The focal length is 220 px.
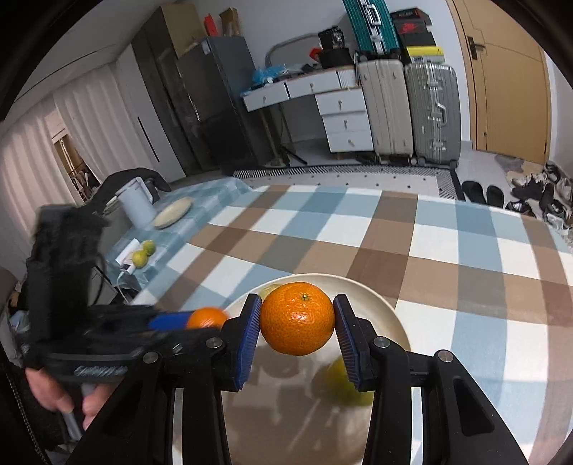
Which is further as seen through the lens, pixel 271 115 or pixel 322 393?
pixel 271 115

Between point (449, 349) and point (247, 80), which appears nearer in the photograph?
point (449, 349)

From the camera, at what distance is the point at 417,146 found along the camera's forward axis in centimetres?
124.2

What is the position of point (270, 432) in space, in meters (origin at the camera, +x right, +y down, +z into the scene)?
(-0.022, 0.157, 0.137)

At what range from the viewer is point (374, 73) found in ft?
3.309

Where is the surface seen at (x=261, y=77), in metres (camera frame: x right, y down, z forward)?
(-0.296, -1.456, 1.450)

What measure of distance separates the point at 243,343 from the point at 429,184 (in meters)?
1.383

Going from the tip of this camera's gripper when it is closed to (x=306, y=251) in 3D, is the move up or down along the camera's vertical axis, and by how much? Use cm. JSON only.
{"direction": "up", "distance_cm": 3.1}

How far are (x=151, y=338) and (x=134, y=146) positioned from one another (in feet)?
11.989

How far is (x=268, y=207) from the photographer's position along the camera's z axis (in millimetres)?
426

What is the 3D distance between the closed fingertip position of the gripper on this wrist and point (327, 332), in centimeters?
2.9

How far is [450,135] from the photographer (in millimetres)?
1046

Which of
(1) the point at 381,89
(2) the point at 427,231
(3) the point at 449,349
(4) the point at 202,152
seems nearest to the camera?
(3) the point at 449,349

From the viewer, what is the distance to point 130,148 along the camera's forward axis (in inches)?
92.47

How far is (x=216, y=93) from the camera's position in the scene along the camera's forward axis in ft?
4.961

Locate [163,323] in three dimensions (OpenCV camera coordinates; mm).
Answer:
(-117, 67, 160)

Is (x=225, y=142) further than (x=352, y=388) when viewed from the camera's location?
Yes

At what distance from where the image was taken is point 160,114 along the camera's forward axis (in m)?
1.989

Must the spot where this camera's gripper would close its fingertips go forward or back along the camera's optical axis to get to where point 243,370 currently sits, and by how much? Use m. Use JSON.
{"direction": "back", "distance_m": 0.060}

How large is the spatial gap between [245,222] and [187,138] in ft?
8.030

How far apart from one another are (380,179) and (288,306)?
4.531ft

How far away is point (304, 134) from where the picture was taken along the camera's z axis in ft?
6.501

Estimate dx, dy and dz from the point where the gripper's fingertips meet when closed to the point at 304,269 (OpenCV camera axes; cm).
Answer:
(0.9, -0.9, 14.8)

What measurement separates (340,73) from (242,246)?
147.4cm

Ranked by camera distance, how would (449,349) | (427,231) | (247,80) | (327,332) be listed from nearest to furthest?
(327,332) → (449,349) → (427,231) → (247,80)

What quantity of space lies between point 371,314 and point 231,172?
2.302m

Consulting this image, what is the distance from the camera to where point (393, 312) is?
170mm
